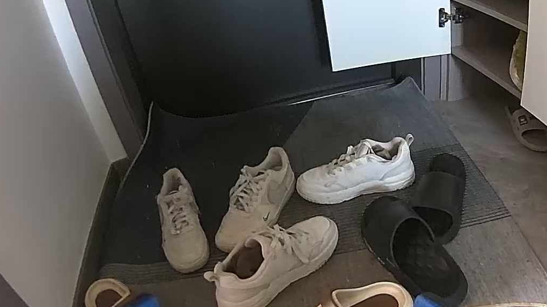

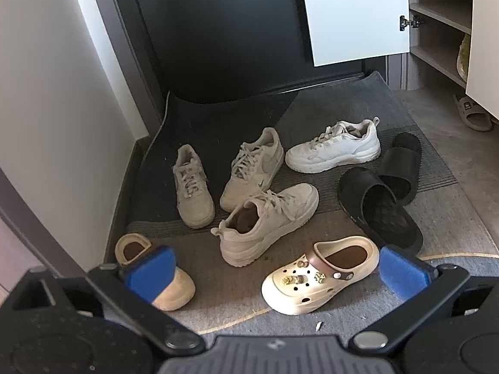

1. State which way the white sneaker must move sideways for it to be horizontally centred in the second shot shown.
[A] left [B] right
A
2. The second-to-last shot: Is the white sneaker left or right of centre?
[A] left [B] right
B
